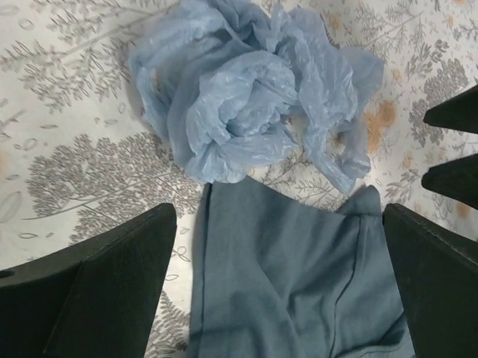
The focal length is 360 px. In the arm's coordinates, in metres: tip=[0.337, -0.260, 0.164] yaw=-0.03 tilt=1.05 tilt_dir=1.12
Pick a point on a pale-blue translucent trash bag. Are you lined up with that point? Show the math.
Pale-blue translucent trash bag: at (236, 68)
Spot straight below the gripper: (170, 193)
Offset right in the image ≈ 0.021 m
Offset up in the image ≈ 0.083 m
Image right, in the arm's axes = (cos(yaw), sin(yaw)) = (cos(-0.03), sin(-0.03)) = (1.000, -0.030)
Image up, in the arm's axes = (-sin(yaw), cos(yaw)) = (0.030, 1.000)
Move = offset right × image right + offset up × image up = 0.021 × (1.000, -0.030) + 0.083 × (0.030, 1.000) = (0.023, 0.082) m
Goal = tip + move = (0.337, -0.260) + (0.023, 0.082) = (0.360, -0.178) m
Length of the move = √(0.023² + 0.082²) = 0.085 m
Lined up (within 0.02 m)? 0.085 ≥ 0.02, so no
